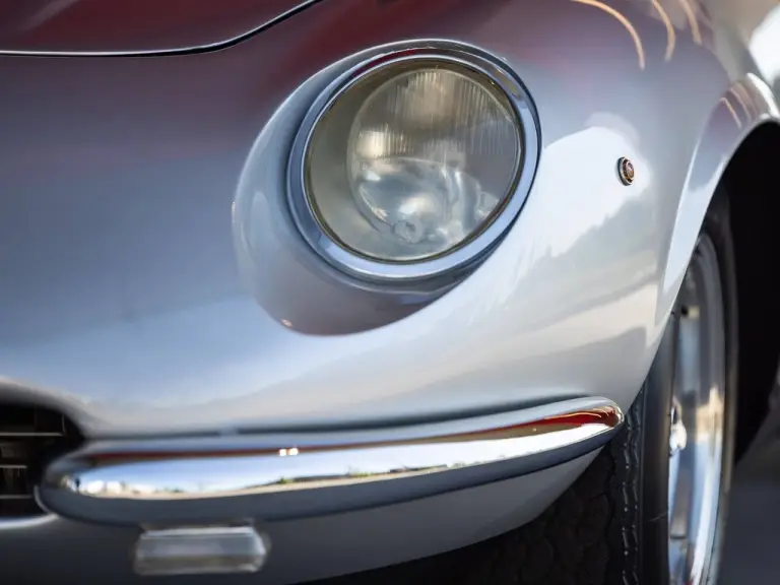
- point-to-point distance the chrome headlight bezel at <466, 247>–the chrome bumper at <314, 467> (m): 0.23
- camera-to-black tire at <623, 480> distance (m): 1.46
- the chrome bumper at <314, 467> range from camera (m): 1.26
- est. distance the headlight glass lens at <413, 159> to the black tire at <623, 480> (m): 0.38
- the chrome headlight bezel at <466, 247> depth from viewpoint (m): 1.30
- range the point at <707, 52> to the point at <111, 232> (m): 0.64
